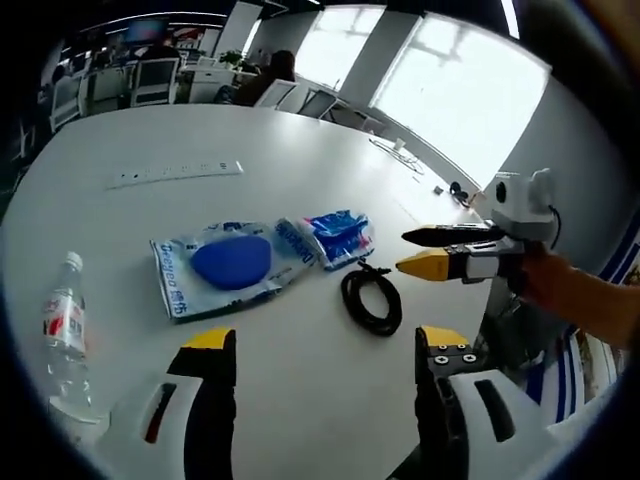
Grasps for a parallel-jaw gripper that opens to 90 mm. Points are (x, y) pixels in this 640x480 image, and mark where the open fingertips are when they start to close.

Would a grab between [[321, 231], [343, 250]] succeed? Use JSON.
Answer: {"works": true}

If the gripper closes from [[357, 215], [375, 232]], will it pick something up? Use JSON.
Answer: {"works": false, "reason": "slips"}

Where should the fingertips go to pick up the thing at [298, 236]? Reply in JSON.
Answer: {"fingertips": [[322, 228], [341, 252]]}

